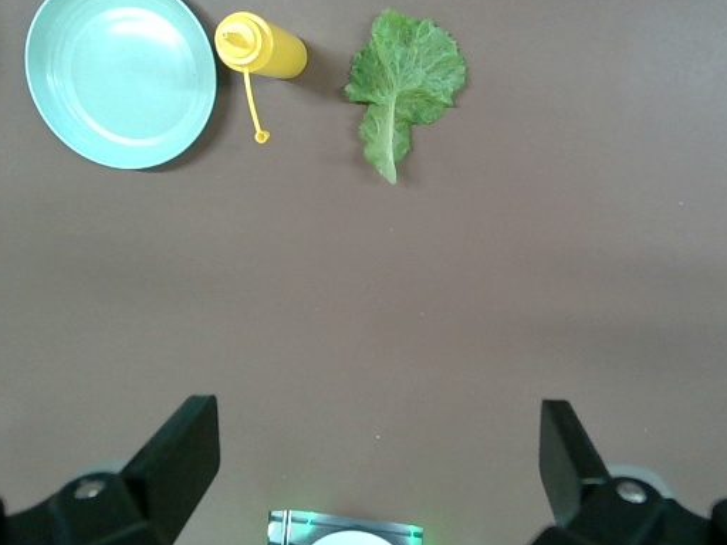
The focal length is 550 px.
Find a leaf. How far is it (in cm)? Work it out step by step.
Pixel: (409, 68)
Edge pixels: (360, 134), (439, 27)
Size in the image = sqrt((439 - 360)^2 + (134 - 27)^2) = 133 px
Physical size ≈ 13.8 cm
Depth = focal length * physical size / size in the image = 550 * 13.8 / 133 = 57.1 cm
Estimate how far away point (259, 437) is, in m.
0.680
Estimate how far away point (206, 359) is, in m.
0.659
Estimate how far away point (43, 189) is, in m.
0.619
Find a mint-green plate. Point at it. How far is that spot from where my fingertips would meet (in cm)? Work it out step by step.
Where the fingertips would meet: pixel (384, 412), depth ≈ 16.4 cm
Mint-green plate: pixel (119, 53), depth ≈ 58.0 cm
Ahead = object depth - fingertip depth = 58.0 - 16.4 = 41.6 cm
Right of the fingertips ≈ -31.0 cm
Down from the fingertips ≈ -23.0 cm
Total distance = sqrt(ahead^2 + right^2 + down^2) = sqrt(41.6^2 + (-31.0)^2 + (-23.0)^2) = 56.7 cm
